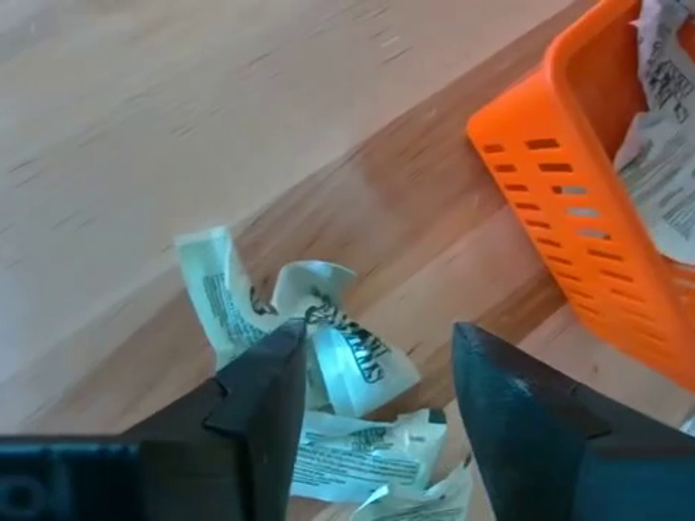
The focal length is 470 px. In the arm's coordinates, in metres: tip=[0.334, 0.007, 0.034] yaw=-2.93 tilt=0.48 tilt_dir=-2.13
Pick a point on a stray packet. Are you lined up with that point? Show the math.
Stray packet: at (361, 455)
Spot straight below the gripper: (349, 331)
Gap right in the picture: about 0.007 m
Gap up in the picture: about -0.040 m
Picture right, in the arm's axes = (cos(yaw), sin(yaw)) = (cos(-2.93), sin(-2.93)) = (-0.978, -0.210)
Picture up, in the arm's axes = (-sin(yaw), cos(yaw)) = (0.210, -0.978)
Move = gap right * picture right + gap up * picture up = 0.007 * (-0.978, -0.210) + (-0.040) * (0.210, -0.978) = (-0.015, 0.038) m
Target = tip + move = (0.334, 0.007) + (-0.015, 0.038) = (0.319, 0.045) m
Length of the move = sqrt((-0.015)^2 + 0.038^2) = 0.041 m
Lined up (within 0.02 m)? 0.041 >= 0.02, so no
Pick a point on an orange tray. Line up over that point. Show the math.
Orange tray: at (566, 122)
Spot straight below the gripper: (349, 331)
Gap right in the picture: about 0.032 m
Gap up in the picture: about 0.049 m
Picture right, in the arm's axes = (cos(yaw), sin(yaw)) = (cos(-2.93), sin(-2.93)) = (-0.978, -0.210)
Picture up, in the arm's axes = (-sin(yaw), cos(yaw)) = (0.210, -0.978)
Move = gap right * picture right + gap up * picture up = 0.032 * (-0.978, -0.210) + 0.049 * (0.210, -0.978) = (-0.021, -0.055) m
Target = tip + move = (0.334, 0.007) + (-0.021, -0.055) = (0.313, -0.048) m
Length of the move = sqrt((-0.021)^2 + (-0.055)^2) = 0.059 m
Lined up already (within 0.02 m)? 0.059 >= 0.02, so no
